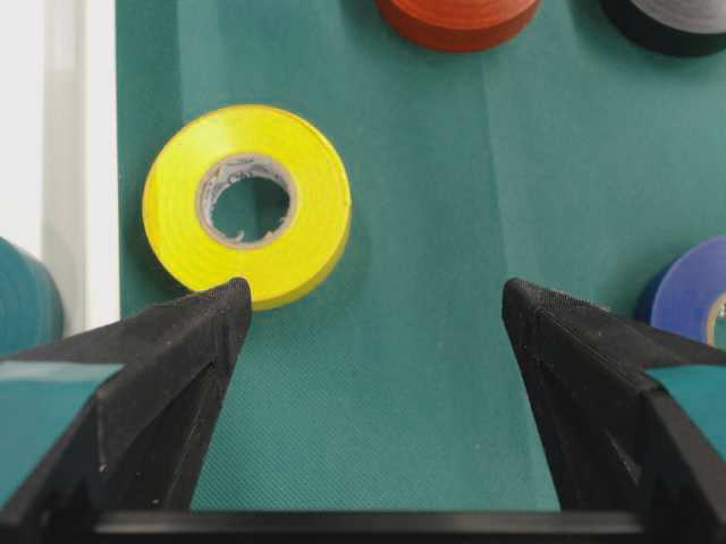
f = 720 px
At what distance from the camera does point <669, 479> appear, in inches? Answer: 3.6 in from the camera.
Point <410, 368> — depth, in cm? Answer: The camera is 25.8 cm from point <410, 368>.
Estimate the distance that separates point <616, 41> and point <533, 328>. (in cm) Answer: Straight line: 19.2 cm.
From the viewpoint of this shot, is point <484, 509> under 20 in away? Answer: yep
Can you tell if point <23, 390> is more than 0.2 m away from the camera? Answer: nope
